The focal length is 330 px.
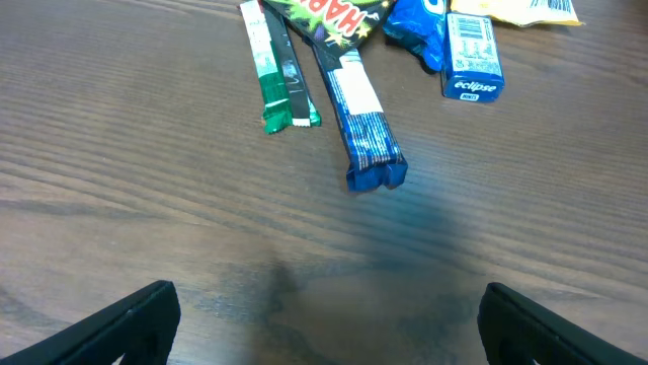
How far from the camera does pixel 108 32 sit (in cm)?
26.3

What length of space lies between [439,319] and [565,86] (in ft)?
0.714

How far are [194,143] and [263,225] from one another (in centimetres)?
7.5

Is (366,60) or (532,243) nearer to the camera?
(532,243)

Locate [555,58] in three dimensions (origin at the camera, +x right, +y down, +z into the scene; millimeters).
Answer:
(194, -105, 276)

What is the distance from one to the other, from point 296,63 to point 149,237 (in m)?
0.149

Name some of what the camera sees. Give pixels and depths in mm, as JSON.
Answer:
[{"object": "blue bar", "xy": [362, 132], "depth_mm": 201}]

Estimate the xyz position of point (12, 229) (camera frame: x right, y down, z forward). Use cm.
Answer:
(-17.5, 2.6, 18.2)

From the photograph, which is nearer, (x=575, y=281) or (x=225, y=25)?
(x=575, y=281)

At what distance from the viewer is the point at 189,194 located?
198mm

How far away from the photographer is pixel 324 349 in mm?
161

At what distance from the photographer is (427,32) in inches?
9.37

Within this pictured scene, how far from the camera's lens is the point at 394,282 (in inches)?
7.04

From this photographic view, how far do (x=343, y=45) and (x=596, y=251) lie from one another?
0.686 feet

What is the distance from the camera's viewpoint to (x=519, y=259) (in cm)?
18.9

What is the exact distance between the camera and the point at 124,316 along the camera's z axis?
0.235 ft

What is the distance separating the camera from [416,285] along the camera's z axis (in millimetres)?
179
